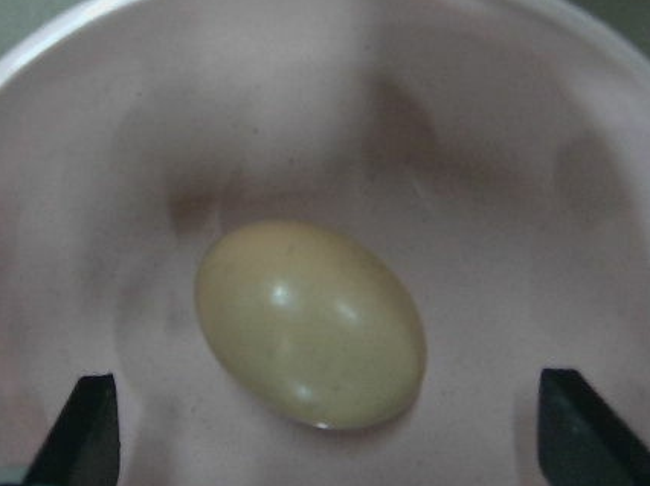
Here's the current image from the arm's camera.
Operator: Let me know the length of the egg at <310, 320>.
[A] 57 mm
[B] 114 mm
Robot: [A] 57 mm
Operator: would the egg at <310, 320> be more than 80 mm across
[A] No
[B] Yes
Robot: [A] No
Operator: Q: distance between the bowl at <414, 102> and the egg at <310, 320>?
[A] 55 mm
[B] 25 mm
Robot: [A] 55 mm
